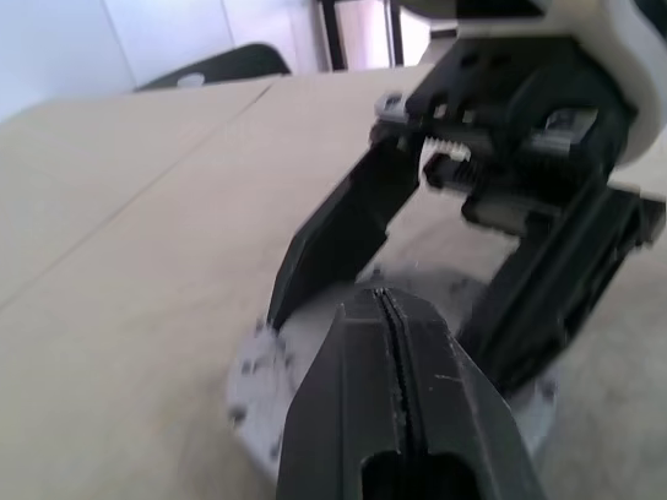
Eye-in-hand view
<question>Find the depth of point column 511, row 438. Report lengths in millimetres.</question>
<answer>Approximately 60 millimetres</answer>
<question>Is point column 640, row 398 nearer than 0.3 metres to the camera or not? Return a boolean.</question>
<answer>True</answer>
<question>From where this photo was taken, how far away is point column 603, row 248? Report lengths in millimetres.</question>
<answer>Approximately 105 millimetres</answer>
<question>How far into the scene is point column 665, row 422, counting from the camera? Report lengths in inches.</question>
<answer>Approximately 5.1 inches</answer>
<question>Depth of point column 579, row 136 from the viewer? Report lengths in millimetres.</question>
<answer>Approximately 114 millimetres</answer>
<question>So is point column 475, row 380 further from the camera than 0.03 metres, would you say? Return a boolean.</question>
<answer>True</answer>
